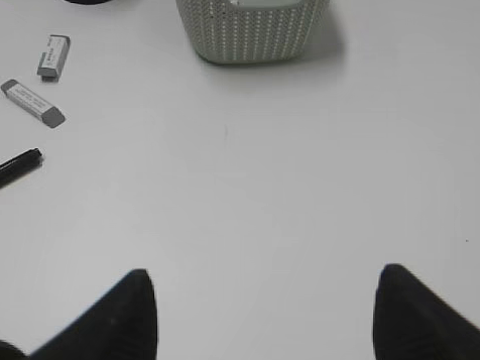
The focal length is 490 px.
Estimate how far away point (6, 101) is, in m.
0.441
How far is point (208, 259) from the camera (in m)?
0.369
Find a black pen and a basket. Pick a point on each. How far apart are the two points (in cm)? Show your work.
Black pen: at (24, 162), depth ≈ 39.6 cm
Basket: at (239, 21), depth ≈ 44.1 cm
Offset in the image plane ≈ 21.1 cm
Depth offset = 44.1 − 39.6 = 4.5 cm
Distance = √(offset in the image plane² + depth offset²) = √(21.1² + 4.5²) = 21.6 cm
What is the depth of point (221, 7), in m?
0.430
